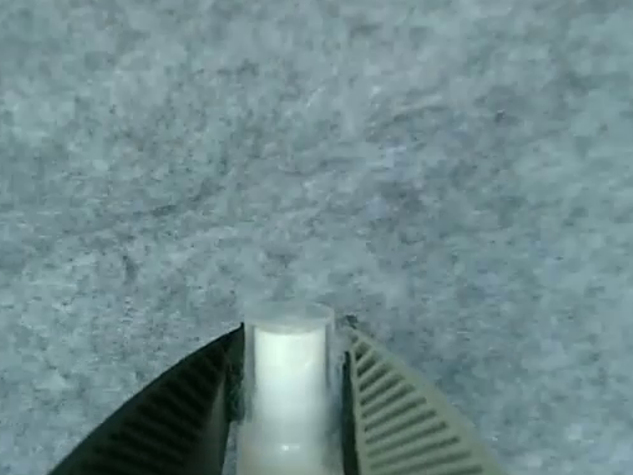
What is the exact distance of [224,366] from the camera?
0.392ft

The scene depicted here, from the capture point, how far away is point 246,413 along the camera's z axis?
0.12m

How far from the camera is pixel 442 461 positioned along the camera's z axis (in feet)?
0.30

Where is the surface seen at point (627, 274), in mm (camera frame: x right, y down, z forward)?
(109, 13, 208)

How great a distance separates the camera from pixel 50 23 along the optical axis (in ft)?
0.58

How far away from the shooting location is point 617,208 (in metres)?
0.21

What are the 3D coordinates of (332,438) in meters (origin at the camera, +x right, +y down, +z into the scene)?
(0.003, 0.043, 0.120)

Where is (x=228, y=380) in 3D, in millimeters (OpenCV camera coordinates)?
(-19, 30, 119)

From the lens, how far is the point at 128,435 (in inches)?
3.70

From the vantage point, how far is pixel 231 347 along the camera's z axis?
12.5 cm

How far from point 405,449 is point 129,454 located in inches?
1.78

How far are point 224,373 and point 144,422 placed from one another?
0.076 ft

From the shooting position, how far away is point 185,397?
0.351ft

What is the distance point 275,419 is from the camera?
0.12 metres
